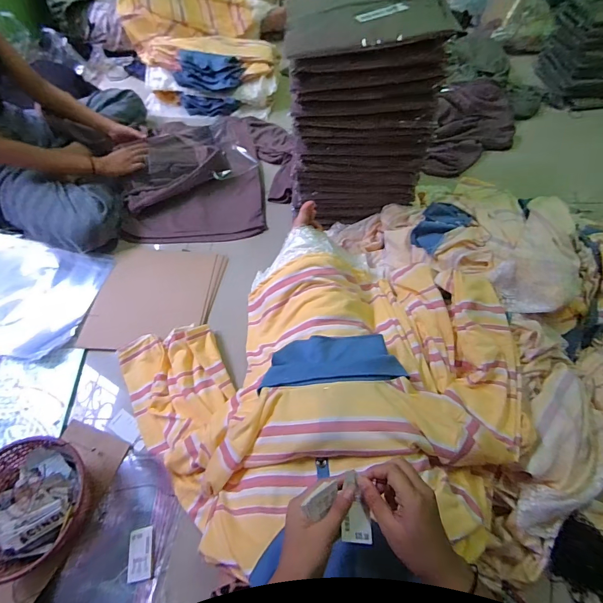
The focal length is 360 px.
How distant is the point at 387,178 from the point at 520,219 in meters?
0.298

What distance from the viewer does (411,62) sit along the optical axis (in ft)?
2.001

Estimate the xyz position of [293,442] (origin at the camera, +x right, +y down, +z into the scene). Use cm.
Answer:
(-1.2, 20.2, 51.2)

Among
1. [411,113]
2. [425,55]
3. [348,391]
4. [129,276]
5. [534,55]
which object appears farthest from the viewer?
[534,55]

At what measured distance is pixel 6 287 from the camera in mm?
892

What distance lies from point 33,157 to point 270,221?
60.2cm

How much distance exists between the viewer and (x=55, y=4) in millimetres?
1354

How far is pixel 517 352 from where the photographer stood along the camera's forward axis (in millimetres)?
623

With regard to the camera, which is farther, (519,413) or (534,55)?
(534,55)

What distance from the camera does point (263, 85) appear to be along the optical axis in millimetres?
1179

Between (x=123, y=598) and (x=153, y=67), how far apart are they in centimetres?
142.2

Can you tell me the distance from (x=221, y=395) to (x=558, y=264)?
66.9 cm

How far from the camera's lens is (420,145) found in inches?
28.59

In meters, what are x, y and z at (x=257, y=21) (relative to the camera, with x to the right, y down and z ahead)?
(-0.176, -1.122, 1.433)

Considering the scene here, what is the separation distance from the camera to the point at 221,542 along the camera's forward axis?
46.8 cm

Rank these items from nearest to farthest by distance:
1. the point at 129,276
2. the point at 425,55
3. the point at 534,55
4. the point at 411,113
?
the point at 425,55 → the point at 411,113 → the point at 129,276 → the point at 534,55

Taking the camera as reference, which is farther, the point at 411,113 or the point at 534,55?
the point at 534,55

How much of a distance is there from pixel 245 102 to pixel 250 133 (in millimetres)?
157

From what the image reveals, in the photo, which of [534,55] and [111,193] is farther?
[534,55]

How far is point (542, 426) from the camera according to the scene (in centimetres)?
58.0

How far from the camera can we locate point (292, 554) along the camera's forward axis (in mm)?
352

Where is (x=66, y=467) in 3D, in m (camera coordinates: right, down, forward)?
(-0.390, 0.275, 0.593)

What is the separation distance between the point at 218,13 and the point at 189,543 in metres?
1.776
